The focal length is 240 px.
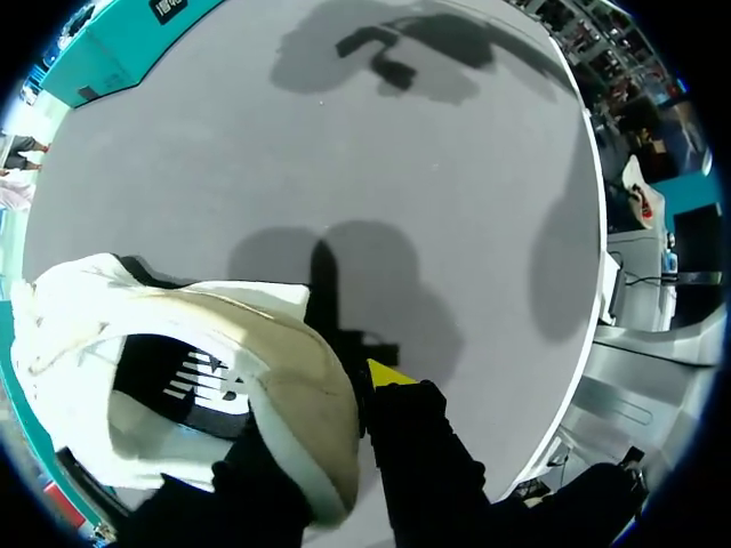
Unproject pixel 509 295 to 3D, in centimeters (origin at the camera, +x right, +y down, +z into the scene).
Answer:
(12.3, 1.8, 16.7)

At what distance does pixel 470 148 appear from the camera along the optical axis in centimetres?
16.3

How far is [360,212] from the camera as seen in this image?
0.154 metres

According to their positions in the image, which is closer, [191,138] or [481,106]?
[191,138]

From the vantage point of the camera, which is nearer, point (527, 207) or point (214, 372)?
point (214, 372)

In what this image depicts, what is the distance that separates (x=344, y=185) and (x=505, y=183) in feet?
0.445

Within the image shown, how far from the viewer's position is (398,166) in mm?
157

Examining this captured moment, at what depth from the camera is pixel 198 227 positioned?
5.63 inches

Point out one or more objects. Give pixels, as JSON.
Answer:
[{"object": "shoe", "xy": [291, 394]}]

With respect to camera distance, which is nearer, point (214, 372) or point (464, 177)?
point (214, 372)

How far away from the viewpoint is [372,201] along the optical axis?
0.155 m

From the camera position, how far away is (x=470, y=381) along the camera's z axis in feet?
0.536

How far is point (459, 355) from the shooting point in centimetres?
16.2

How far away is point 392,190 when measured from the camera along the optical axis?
15.7cm

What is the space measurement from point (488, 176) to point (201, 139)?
0.234 m

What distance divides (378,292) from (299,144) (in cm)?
11.7

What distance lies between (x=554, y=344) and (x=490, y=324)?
10.0 cm

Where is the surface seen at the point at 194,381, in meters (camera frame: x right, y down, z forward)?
(-0.120, 0.080, 0.135)
